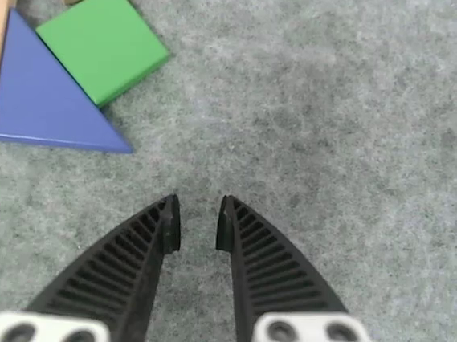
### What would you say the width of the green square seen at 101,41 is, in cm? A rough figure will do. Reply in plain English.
The real-world width of the green square seen at 101,41 is close to 4 centimeters.

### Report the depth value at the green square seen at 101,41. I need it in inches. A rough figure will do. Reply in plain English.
From where the picture was taken, the green square seen at 101,41 is about 5 inches away.

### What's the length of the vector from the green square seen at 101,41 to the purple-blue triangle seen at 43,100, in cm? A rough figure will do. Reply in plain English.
In the real scene, the green square seen at 101,41 and the purple-blue triangle seen at 43,100 are separated by 3 centimeters, point to point.

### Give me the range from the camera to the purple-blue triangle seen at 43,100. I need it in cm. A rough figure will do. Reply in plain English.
The distance from the camera to the purple-blue triangle seen at 43,100 is 13 centimeters.

